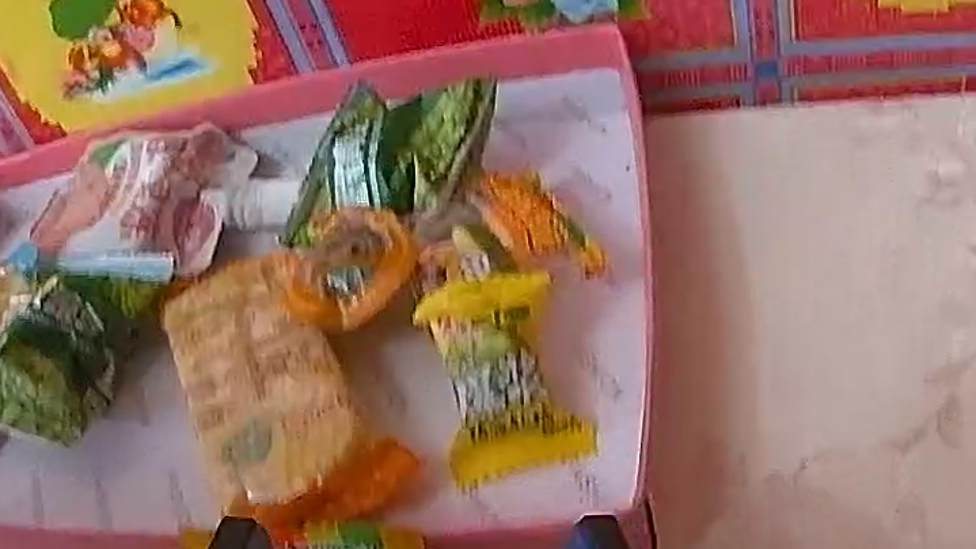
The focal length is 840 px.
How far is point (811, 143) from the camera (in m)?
0.232
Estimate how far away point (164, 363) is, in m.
0.249
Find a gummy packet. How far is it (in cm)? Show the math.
Pixel: (478, 326)
Edges: (473, 279), (527, 468)
Size in the image = √((527 − 473)² + (468 − 279)²) = 197 px
Real size ≈ 4.5 cm
Distance = focal length × real size ÷ size in the image = 840 × 4.5 ÷ 197 = 19.2 cm
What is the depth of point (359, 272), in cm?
21.0
